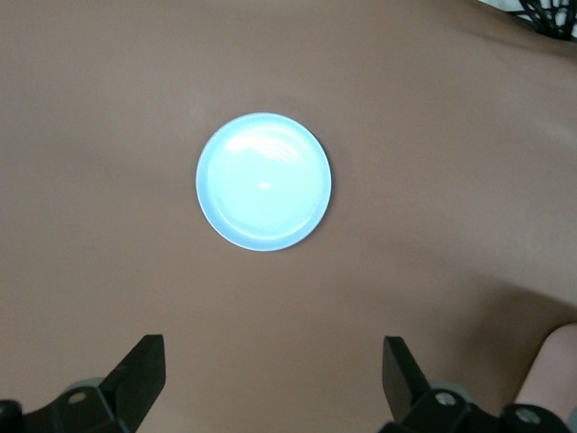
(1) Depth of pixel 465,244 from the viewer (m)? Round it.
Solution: 0.49 m
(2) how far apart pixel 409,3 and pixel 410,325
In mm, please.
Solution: 430 mm
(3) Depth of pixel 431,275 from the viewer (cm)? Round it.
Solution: 50 cm
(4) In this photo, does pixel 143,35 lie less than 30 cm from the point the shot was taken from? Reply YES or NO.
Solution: NO
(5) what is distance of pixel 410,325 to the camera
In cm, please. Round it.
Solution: 51 cm
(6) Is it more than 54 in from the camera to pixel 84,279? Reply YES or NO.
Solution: NO
